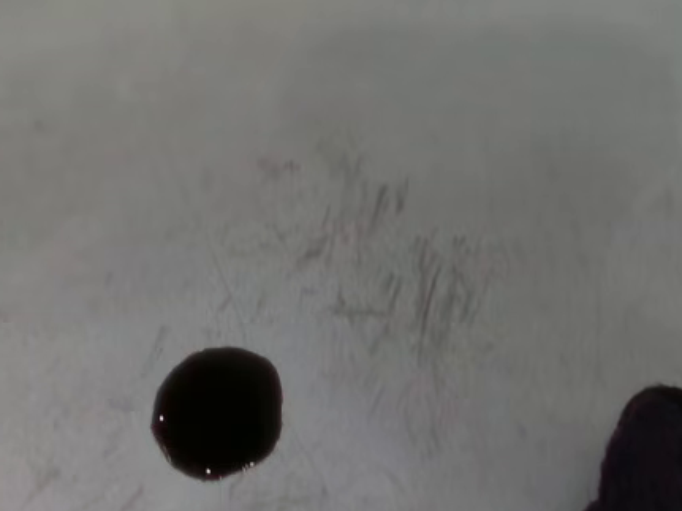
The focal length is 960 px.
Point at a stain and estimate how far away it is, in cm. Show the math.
Position in the image: (220, 413)
Opposite edges: (216, 348), (216, 480)
Size in pixels = 480 - 348 = 132 px
True size ≈ 3.2 cm
Depth = focal length · true size / size in pixels = 960 · 3.2 / 132 = 23.3 cm
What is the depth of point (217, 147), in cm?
25.6
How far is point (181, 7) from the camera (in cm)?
27.6
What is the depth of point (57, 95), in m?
0.266
